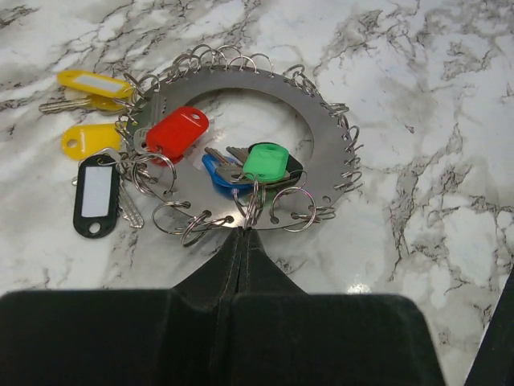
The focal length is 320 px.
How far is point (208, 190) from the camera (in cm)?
16.2
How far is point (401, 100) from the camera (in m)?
0.261
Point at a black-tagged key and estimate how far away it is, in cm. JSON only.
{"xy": [97, 196], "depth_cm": 17.5}
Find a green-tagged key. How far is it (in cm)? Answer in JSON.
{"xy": [267, 162], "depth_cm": 16.9}
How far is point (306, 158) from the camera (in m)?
0.216
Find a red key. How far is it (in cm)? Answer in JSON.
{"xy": [175, 133], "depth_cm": 17.7}
